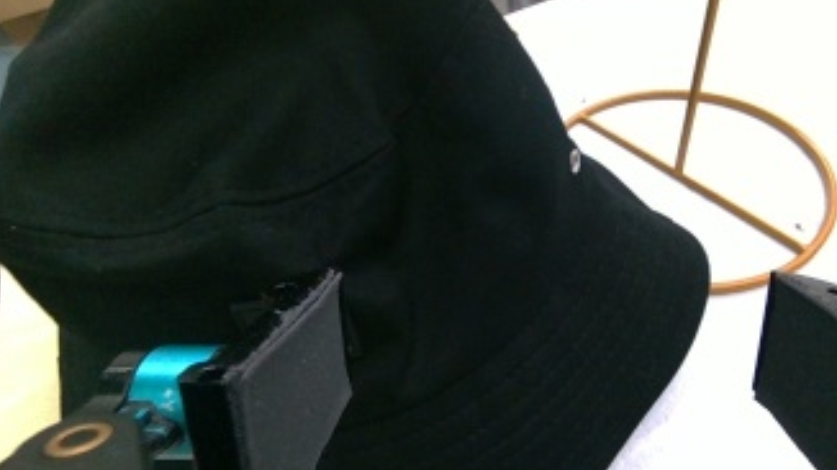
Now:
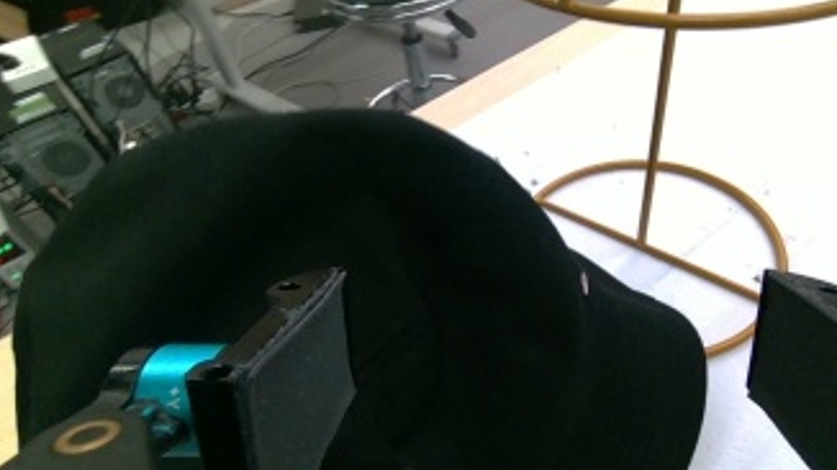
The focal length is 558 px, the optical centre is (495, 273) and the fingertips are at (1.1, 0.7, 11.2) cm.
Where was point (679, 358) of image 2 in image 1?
[677, 275]
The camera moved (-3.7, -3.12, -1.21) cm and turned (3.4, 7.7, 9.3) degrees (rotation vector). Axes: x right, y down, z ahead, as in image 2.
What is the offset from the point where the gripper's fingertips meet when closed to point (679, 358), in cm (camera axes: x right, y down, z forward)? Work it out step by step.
Same point in image 1: (677, 275)
Lens distortion: small
Without the rotation = (677, 275) rotated by (-3.4, -7.7, -9.3) degrees = (598, 285)
Disparity in x = 598 - 679 = -81 px
Pixels from centre = 598 - 495 = 103 px
Depth = (focal length × move right - pixels from centre × move ahead) / disparity = (558 × (-3.7) - 103 × (-1.21)) / (-81) = (-2064.6 - (-124.63)) / (-81) = -1939.97 / (-81) = 24.0 cm
Right of the camera = (x - centre x) × depth / focal length = (679 - 495) × 24.0 / 558 = 7.9 cm
Down from the camera = (y - centre y) × depth / focal length = (358 - 273) × 24.0 / 558 = 3.7 cm
From the fingertips = (right, down, depth) - fingertips = (7.9, 3.7, 24.0) - (1.1, 0.7, 11.2) = (6.8, 3.0, 12.8) cm
Would the fingertips close on that exact spot? no
